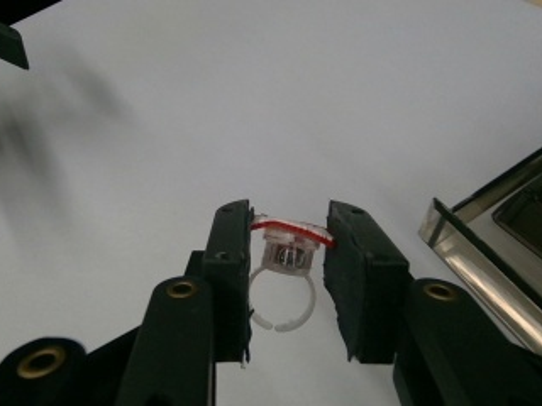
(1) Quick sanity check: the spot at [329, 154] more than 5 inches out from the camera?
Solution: yes
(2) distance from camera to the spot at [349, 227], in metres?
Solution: around 0.085 metres
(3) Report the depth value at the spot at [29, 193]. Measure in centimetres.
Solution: around 28.1 centimetres
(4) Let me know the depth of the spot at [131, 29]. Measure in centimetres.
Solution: around 37.9 centimetres
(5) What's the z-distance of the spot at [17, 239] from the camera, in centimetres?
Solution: around 25.9 centimetres
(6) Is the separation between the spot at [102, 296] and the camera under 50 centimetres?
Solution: yes
